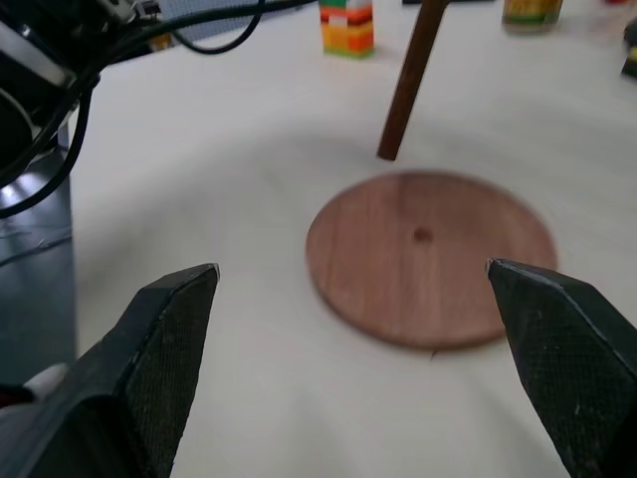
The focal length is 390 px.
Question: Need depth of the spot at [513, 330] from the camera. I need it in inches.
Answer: Roughly 3.5 in.

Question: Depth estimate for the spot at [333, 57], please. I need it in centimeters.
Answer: Close to 50.0 cm.

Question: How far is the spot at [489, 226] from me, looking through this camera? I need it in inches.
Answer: 9.1 in from the camera.

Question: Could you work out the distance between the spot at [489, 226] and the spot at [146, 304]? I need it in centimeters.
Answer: Somewhere around 20.9 cm.

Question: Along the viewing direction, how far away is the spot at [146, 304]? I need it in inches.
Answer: 2.8 in from the camera.

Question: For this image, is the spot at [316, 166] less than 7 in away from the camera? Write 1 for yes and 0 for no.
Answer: 0

